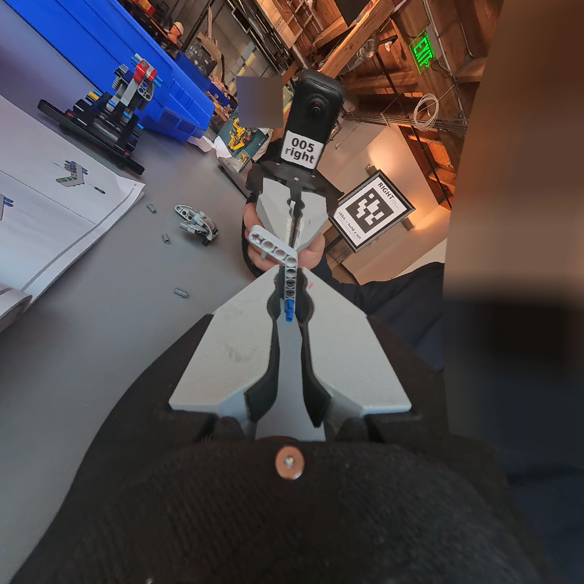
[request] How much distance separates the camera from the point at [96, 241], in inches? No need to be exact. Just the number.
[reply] 7
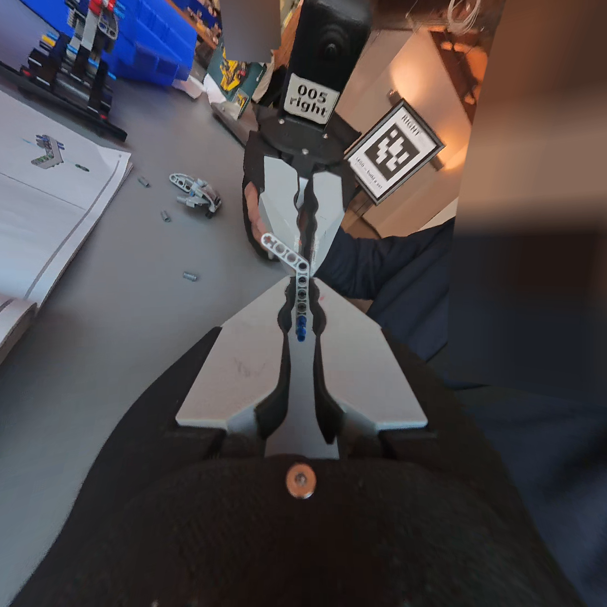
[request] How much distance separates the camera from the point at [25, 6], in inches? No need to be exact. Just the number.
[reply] 12
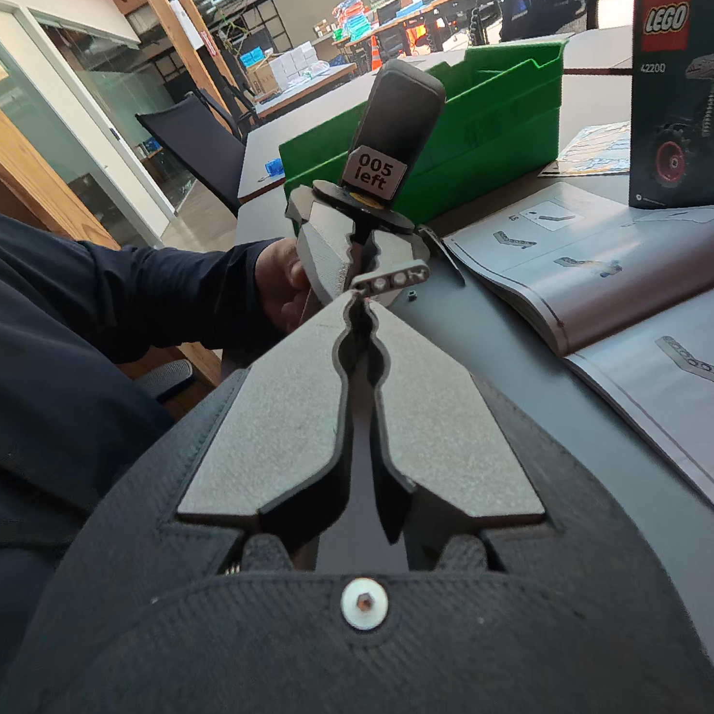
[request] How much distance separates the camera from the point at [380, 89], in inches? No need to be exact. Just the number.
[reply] 9
